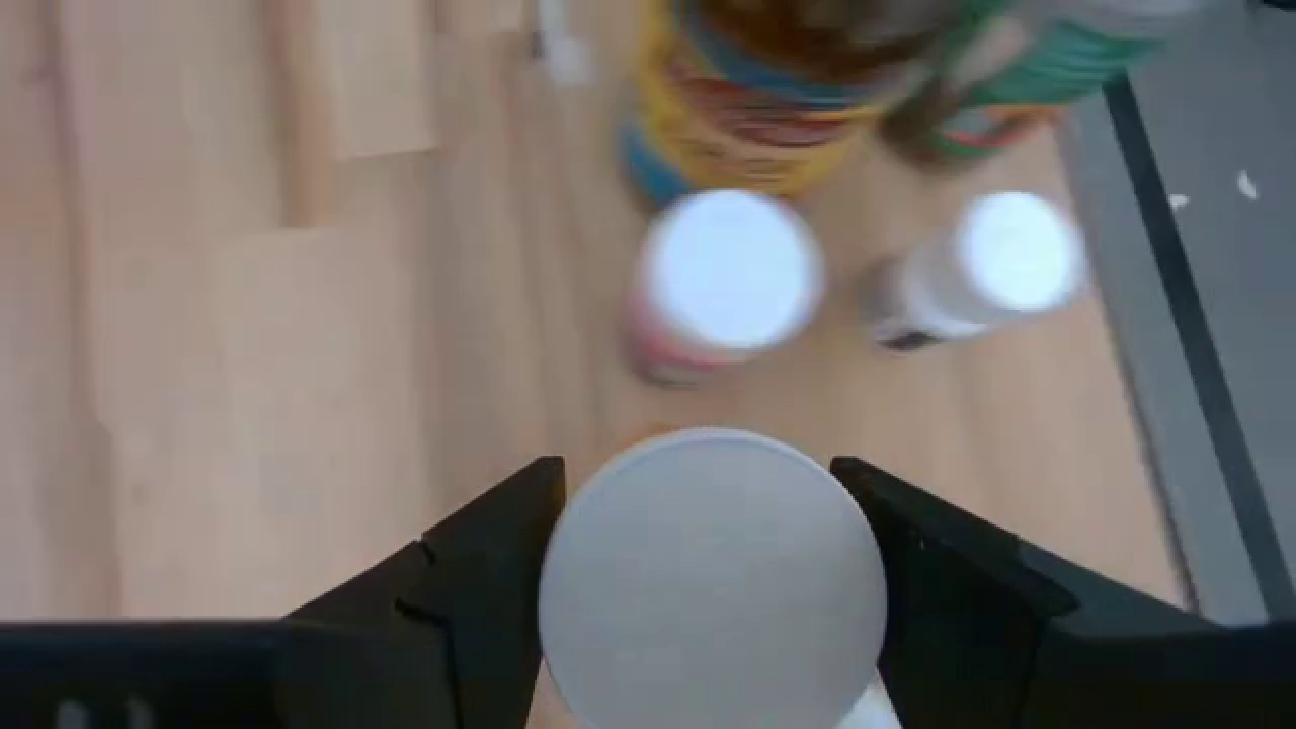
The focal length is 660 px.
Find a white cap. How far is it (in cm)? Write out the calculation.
Pixel: (732, 274)
Endpoints: (733, 191), (733, 351)
Size in pixels = 351 - 191 = 160 px
Actual size ≈ 3.7 cm
Distance from the camera = focal length * actual size / size in pixels = 660 * 3.7 / 160 = 15.3 cm
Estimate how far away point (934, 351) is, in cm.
23.8
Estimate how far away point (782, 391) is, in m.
0.228
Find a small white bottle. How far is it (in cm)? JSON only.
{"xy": [979, 280], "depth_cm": 17.2}
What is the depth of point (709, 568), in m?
0.080
